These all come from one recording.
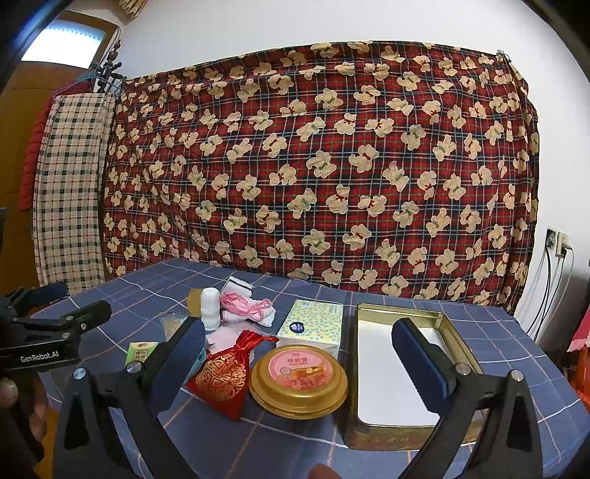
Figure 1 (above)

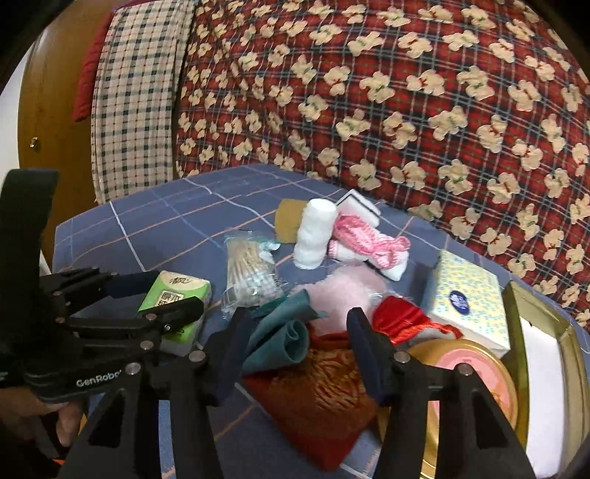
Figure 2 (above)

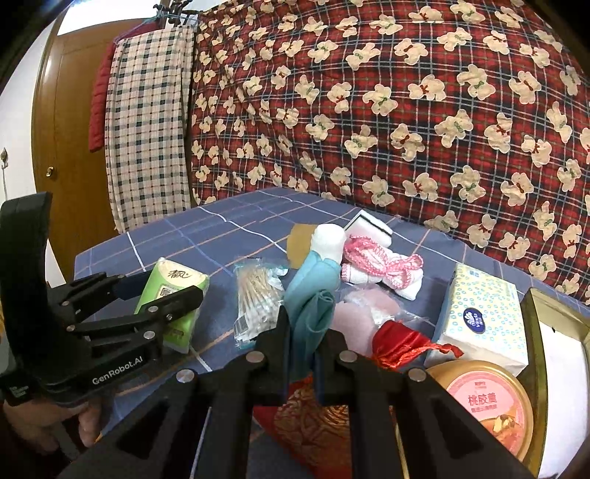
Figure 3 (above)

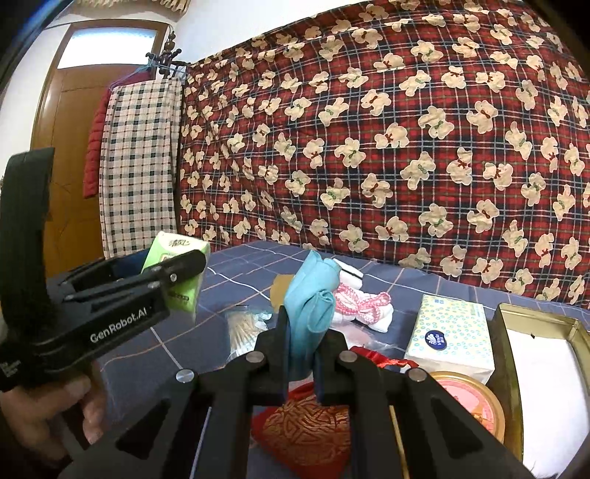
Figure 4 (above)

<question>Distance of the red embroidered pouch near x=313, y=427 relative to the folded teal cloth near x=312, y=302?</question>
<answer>9.4 cm.</answer>
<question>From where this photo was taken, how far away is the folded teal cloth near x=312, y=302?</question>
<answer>9.4 cm.</answer>
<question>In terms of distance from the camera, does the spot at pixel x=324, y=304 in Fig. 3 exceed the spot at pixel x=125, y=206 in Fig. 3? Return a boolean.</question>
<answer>False</answer>
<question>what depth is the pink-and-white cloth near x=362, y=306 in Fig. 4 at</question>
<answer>27.8 cm.</answer>
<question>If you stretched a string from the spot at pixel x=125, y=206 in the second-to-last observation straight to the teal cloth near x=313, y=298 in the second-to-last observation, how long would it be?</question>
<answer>104.8 cm.</answer>
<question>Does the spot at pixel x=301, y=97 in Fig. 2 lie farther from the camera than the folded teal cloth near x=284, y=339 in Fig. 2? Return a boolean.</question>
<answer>True</answer>
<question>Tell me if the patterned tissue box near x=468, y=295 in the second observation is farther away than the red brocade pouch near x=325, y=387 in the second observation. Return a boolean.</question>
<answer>True</answer>
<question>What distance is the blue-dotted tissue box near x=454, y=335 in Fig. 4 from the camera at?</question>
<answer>17.3 cm.</answer>
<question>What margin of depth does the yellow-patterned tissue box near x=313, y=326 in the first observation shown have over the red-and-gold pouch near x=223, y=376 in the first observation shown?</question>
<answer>10.8 cm.</answer>
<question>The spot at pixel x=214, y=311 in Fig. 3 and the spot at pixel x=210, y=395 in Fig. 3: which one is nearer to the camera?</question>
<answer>The spot at pixel x=210, y=395 in Fig. 3.</answer>
